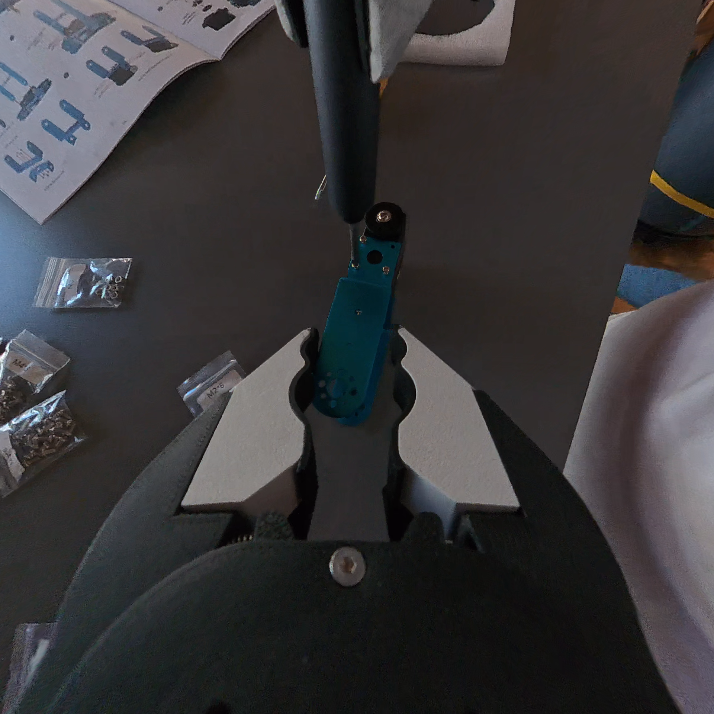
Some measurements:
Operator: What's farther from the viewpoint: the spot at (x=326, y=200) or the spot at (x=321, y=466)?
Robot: Given the spot at (x=326, y=200) and the spot at (x=321, y=466), the farther one from the lens is the spot at (x=326, y=200).
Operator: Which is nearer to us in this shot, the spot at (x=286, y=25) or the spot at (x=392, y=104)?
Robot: In the comparison between the spot at (x=286, y=25) and the spot at (x=392, y=104), the closer to the camera is the spot at (x=286, y=25).
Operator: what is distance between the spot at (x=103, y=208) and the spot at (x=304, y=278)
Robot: The distance of the spot at (x=103, y=208) from the spot at (x=304, y=278) is about 17.7 cm.
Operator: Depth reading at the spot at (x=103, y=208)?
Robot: The depth of the spot at (x=103, y=208) is 23.5 cm.
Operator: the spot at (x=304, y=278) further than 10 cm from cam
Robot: yes
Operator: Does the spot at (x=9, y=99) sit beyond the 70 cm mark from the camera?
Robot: no
